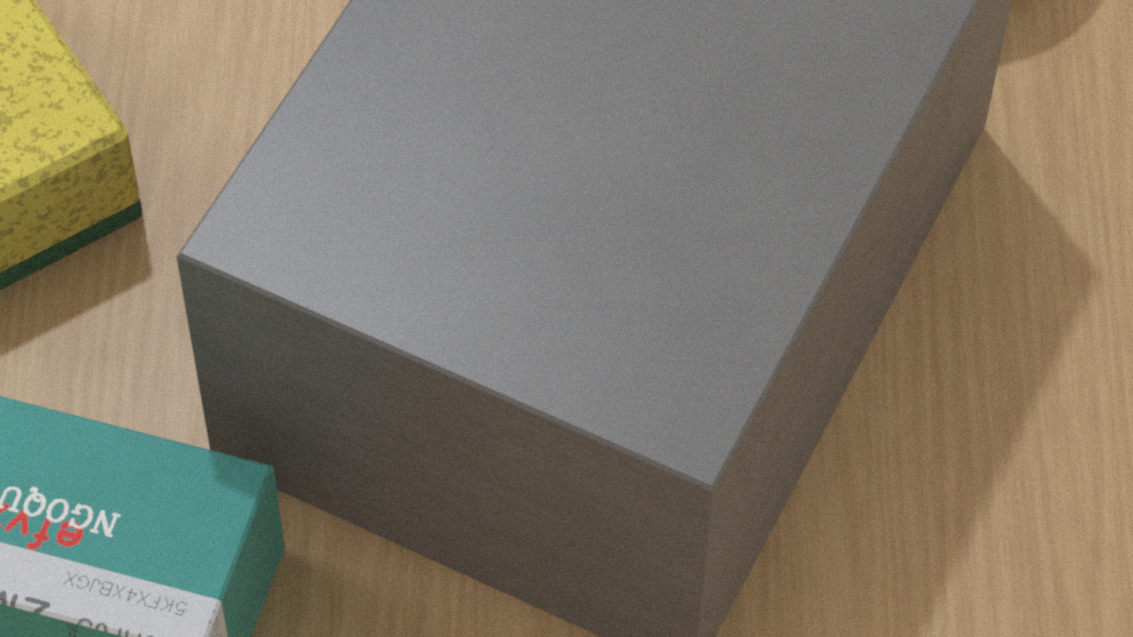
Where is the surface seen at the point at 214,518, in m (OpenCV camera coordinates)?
(-0.076, 0.043, 0.675)

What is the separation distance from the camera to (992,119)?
0.782 metres

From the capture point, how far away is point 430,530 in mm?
702

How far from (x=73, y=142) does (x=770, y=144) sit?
0.170 metres

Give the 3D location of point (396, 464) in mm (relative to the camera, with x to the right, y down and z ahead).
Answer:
(-37, 32, 683)

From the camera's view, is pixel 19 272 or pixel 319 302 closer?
pixel 319 302

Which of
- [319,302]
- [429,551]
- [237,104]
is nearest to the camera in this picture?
[319,302]

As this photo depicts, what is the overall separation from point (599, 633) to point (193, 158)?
164 mm

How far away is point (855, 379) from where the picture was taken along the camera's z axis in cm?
74.1

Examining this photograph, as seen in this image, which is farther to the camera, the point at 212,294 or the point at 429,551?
the point at 429,551

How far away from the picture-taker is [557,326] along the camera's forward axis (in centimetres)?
64.4

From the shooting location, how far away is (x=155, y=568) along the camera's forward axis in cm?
66.8

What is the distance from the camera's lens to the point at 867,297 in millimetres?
711

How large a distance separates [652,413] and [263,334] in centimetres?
8.8

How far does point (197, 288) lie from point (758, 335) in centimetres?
11.9

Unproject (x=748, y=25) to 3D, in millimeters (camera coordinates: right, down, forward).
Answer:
(40, -64, 686)

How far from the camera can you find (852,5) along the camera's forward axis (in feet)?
2.261

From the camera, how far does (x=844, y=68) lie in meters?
0.680

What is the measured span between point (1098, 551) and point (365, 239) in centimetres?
18.9

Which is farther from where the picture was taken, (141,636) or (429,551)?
(429,551)

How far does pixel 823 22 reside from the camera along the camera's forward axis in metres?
0.687

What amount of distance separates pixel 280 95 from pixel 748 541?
178 mm

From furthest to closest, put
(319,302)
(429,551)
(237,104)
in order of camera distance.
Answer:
(237,104)
(429,551)
(319,302)
